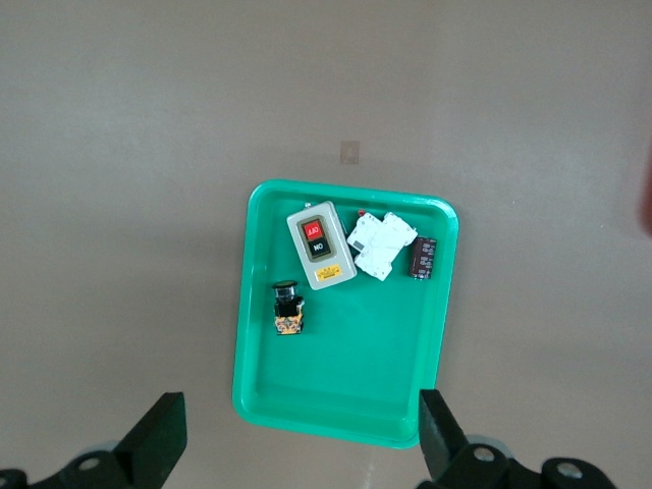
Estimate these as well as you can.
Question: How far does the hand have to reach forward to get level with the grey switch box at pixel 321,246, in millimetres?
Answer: 311 millimetres

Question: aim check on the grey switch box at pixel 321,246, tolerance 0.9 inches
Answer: No

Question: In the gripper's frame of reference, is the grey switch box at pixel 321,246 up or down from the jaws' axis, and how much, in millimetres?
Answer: 39 millimetres up

